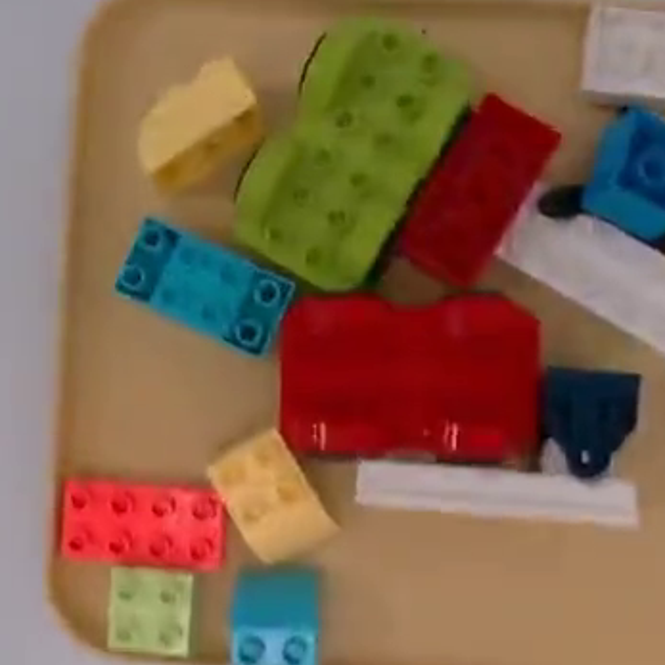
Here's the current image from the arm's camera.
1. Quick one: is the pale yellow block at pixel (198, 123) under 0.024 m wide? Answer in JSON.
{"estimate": false}
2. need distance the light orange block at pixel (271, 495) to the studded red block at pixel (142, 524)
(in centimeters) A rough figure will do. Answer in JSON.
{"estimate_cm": 5}
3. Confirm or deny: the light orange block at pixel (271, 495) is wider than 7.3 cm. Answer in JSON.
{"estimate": false}
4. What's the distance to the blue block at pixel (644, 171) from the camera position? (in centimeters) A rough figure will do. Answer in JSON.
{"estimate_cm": 26}
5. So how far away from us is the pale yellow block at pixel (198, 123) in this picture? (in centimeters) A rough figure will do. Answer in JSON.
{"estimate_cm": 27}
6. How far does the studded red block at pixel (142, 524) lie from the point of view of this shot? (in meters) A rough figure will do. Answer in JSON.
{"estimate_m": 0.29}
